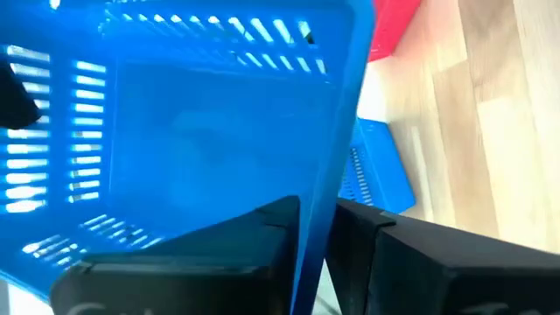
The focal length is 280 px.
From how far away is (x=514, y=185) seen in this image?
0.902 ft

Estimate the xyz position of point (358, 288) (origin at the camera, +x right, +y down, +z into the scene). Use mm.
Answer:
(18, 30, 66)

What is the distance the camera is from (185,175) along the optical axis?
207 mm

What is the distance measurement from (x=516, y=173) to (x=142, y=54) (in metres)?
0.350

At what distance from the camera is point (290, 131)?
0.172 meters

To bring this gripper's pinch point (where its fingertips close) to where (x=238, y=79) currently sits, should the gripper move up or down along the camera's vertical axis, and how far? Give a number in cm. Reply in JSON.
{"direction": "up", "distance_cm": 7.1}

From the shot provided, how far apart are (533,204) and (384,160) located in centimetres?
16.5

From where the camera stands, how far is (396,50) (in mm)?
406

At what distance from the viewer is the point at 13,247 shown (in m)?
0.176

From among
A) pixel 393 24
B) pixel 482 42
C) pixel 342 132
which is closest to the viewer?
pixel 342 132

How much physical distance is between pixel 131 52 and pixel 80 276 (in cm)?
22.1

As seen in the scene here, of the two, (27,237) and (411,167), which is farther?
(411,167)

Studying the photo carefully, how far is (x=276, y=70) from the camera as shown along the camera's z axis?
167mm

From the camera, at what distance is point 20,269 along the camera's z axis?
16.0cm

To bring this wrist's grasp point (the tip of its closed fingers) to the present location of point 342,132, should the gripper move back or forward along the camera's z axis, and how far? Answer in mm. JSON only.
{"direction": "back", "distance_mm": 41}

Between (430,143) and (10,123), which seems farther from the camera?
(430,143)

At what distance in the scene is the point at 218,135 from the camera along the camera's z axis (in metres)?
0.194

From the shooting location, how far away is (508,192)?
0.281 metres

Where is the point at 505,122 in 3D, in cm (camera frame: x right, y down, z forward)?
(22.0, -3.5, 27.7)

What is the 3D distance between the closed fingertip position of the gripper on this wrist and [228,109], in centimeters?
10.5

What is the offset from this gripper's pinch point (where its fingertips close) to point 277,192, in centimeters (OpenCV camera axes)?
(-1.3, 0.2, 6.6)

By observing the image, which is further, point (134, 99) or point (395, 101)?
point (395, 101)

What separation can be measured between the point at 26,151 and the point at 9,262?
0.077 m

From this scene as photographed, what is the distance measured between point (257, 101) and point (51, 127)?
0.158m

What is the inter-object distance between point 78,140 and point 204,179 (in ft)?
0.362

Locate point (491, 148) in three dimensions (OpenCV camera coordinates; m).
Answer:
(0.218, -0.011, 0.293)

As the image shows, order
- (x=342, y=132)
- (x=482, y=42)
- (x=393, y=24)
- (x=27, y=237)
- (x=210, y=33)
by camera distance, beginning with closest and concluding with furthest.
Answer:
(x=342, y=132), (x=210, y=33), (x=27, y=237), (x=482, y=42), (x=393, y=24)
